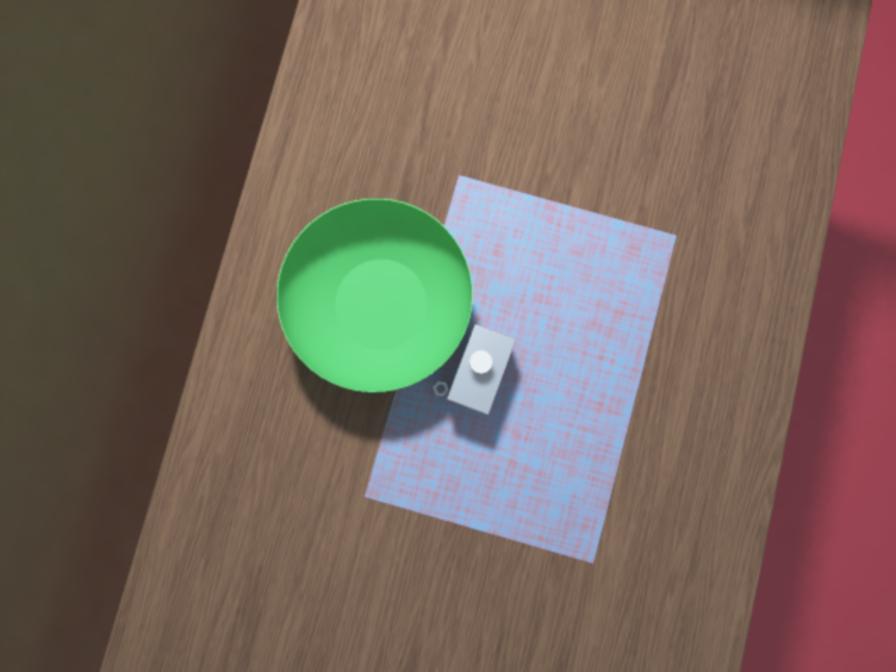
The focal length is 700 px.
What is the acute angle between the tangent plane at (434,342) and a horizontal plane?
39 deg
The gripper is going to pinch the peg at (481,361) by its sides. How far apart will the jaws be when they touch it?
28 mm
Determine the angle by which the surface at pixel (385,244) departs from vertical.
57 deg
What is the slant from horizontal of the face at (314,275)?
41 deg
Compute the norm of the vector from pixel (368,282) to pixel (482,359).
211 mm
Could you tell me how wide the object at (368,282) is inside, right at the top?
250 mm
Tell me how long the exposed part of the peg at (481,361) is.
21 mm
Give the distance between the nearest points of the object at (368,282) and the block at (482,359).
10 mm
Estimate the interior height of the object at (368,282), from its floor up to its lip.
86 mm
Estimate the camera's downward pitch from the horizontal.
83 deg
